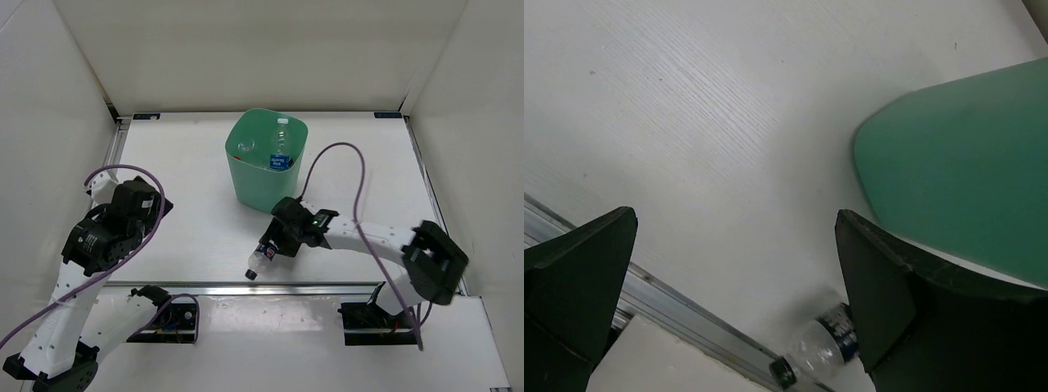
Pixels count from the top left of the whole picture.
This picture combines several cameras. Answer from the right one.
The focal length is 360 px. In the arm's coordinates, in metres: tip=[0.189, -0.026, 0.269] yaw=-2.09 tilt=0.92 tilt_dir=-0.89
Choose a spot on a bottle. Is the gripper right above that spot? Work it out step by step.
Bottle: at (823, 350)
Spot straight below the gripper: (641, 179)
Error right in the image ≈ 0.161 m
Error up in the image ≈ -0.173 m
Image right, in the arm's axes = (cos(yaw), sin(yaw)) = (cos(-2.09), sin(-2.09)) = (-0.496, -0.868)
Image up, in the arm's axes = (-sin(yaw), cos(yaw)) = (0.868, -0.496)
Move = error right · image right + error up · image up = 0.161 · (-0.496, -0.868) + (-0.173) · (0.868, -0.496) = (-0.230, -0.054) m
Target = tip + move = (0.189, -0.026) + (-0.230, -0.054) = (-0.041, -0.080) m
Length of the move = √((-0.230)² + (-0.054)²) = 0.236 m
Lined up (within 0.02 m)? 0.236 ≥ 0.02, so no
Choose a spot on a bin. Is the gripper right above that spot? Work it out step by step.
Bin: at (965, 190)
Spot straight below the gripper: (641, 179)
Error right in the image ≈ 0.253 m
Error up in the image ≈ -0.006 m
Image right, in the arm's axes = (cos(yaw), sin(yaw)) = (cos(-2.09), sin(-2.09)) = (-0.496, -0.868)
Image up, in the arm's axes = (-sin(yaw), cos(yaw)) = (0.868, -0.496)
Move = error right · image right + error up · image up = 0.253 · (-0.496, -0.868) + (-0.006) · (0.868, -0.496) = (-0.131, -0.217) m
Target = tip + move = (0.189, -0.026) + (-0.131, -0.217) = (0.058, -0.243) m
Length of the move = √((-0.131)² + (-0.217)²) = 0.253 m
Lined up (within 0.02 m)? 0.253 ≥ 0.02, so no
